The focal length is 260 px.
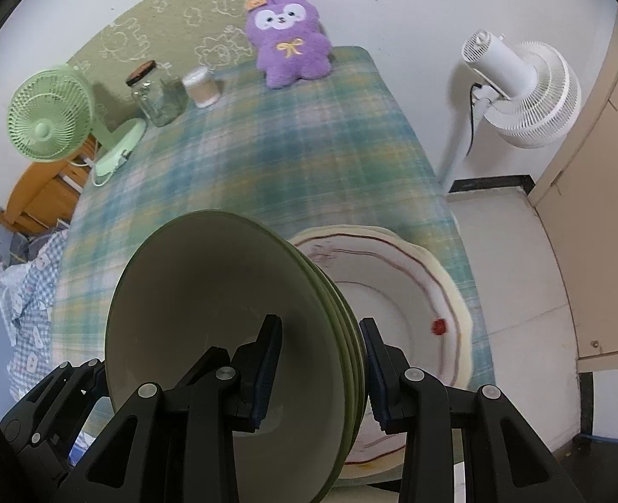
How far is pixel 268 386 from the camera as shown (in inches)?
3.20

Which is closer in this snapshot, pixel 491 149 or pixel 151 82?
pixel 151 82

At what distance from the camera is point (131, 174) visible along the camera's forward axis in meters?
0.41

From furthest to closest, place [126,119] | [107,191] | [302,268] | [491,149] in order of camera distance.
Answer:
1. [491,149]
2. [126,119]
3. [107,191]
4. [302,268]

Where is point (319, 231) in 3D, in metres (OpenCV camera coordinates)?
(0.009, -0.017, 0.228)

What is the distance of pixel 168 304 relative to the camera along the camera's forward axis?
0.399 feet

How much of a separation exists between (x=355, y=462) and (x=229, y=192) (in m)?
0.32

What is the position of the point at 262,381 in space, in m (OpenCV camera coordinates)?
(-0.015, 0.041, 0.075)

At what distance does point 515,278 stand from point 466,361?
1.02 m

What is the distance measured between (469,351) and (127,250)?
0.44m

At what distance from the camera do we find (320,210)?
28.3 centimetres

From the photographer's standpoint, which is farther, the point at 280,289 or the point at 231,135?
the point at 231,135

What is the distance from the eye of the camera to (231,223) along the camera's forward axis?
0.09m

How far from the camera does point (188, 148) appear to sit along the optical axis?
0.39m

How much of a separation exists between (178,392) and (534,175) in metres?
1.44

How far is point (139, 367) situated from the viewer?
10.7 centimetres

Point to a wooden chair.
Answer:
(39,196)

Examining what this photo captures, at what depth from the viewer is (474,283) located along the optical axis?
21.8 cm
